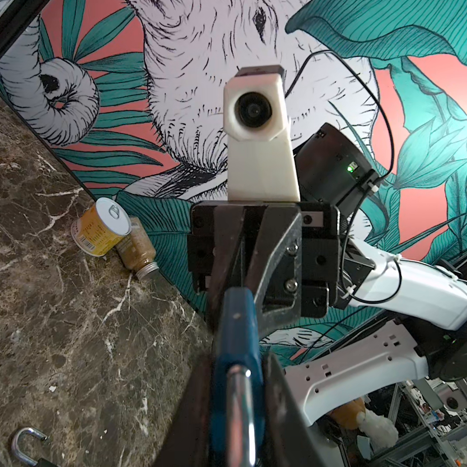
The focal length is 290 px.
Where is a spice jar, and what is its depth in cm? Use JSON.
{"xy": [135, 249], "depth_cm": 54.4}
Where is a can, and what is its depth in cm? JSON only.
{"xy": [100, 229], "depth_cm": 48.0}
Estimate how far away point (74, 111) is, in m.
0.645
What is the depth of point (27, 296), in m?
0.366
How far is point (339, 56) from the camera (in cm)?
60.0
